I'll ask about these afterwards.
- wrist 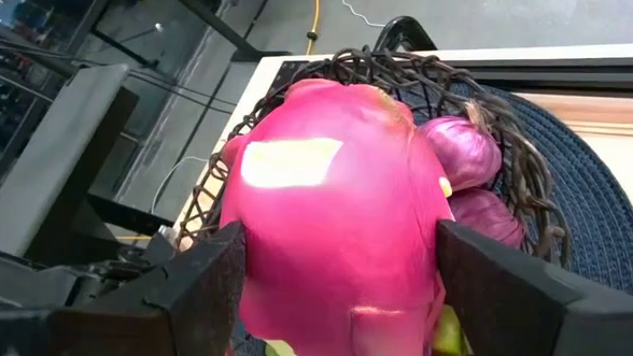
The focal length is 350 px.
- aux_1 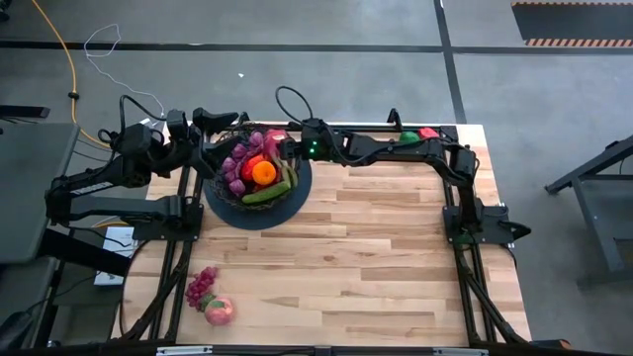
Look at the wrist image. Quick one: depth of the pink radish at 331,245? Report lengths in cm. 9.6cm
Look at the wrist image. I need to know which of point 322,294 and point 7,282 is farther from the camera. point 7,282
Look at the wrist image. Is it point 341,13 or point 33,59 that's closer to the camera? point 33,59
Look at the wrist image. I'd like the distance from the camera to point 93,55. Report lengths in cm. 290.2cm
